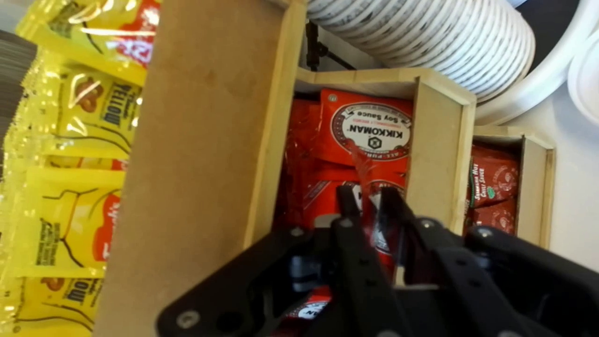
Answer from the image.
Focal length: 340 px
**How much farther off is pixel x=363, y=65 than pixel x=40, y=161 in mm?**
around 214 mm

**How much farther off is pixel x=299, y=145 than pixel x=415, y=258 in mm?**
around 85 mm

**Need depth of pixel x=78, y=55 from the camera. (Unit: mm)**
around 117 mm

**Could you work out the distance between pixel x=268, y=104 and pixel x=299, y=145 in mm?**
around 89 mm

